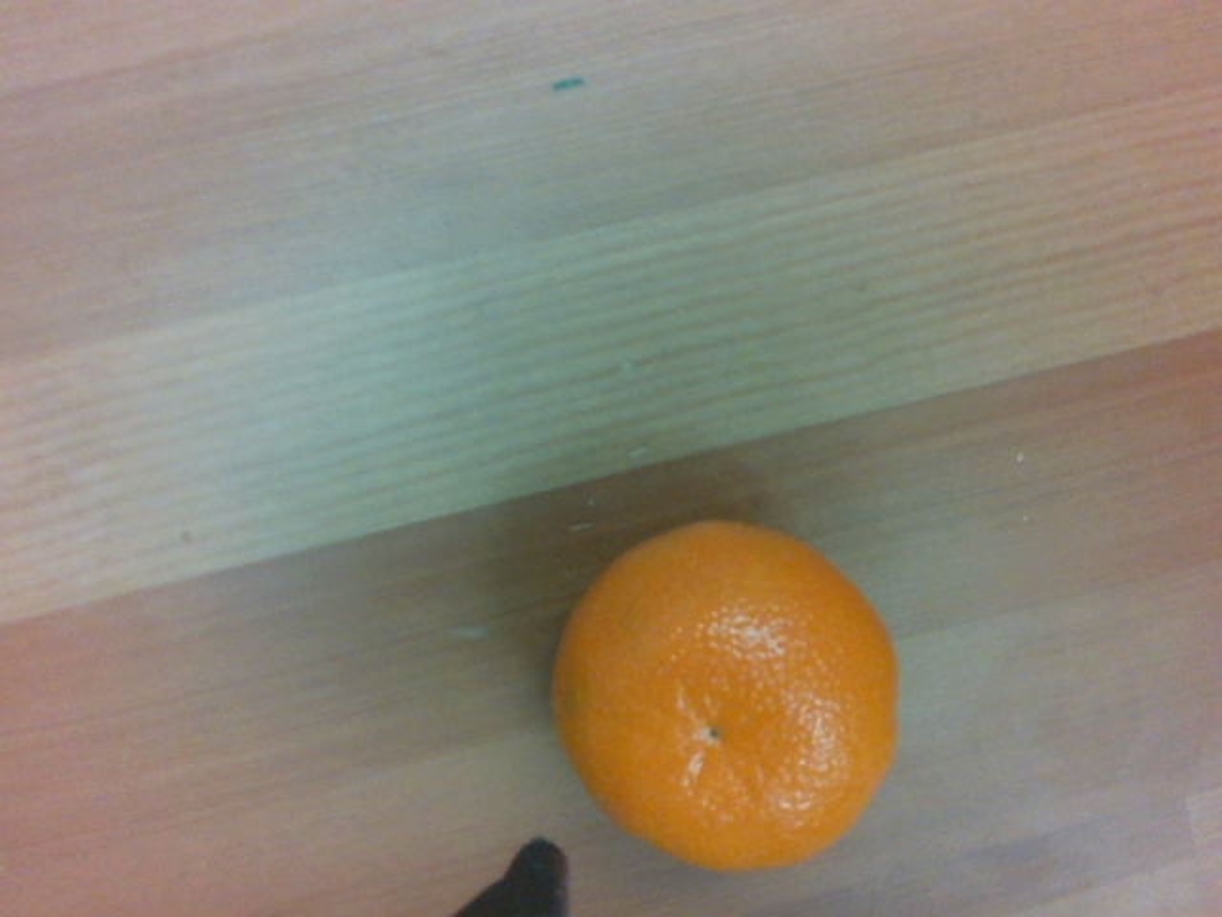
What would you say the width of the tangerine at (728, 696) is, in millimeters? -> 49 millimeters
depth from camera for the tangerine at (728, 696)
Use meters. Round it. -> 0.16 meters
